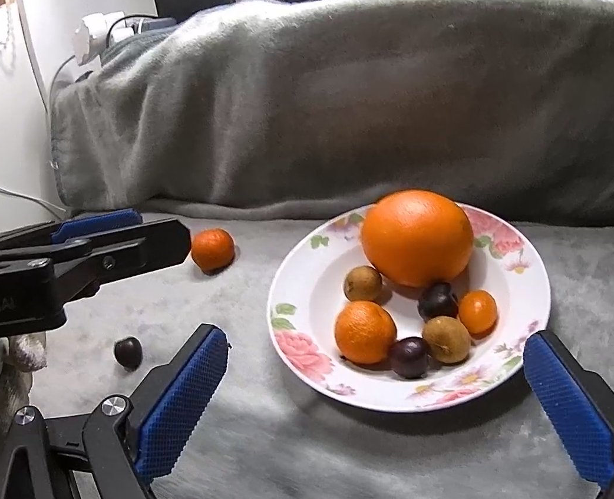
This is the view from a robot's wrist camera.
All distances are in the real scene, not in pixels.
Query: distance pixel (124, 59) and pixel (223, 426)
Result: 36.7 cm
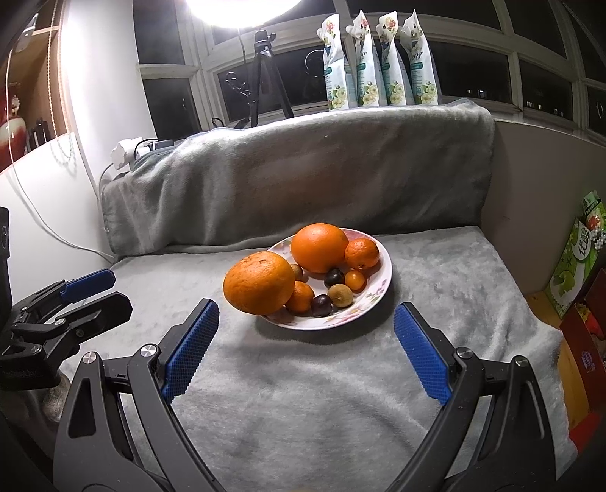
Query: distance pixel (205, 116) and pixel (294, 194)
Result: 93.3 cm
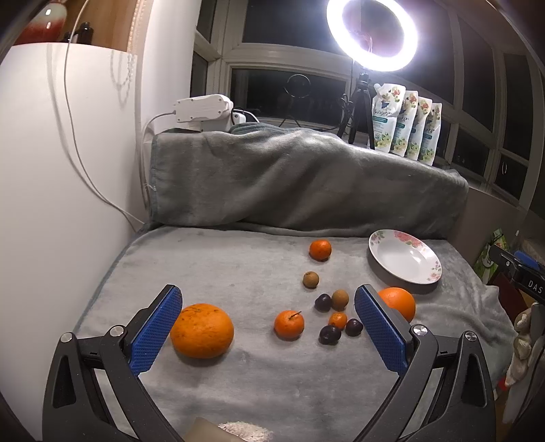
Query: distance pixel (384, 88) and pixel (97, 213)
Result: 77.5 cm
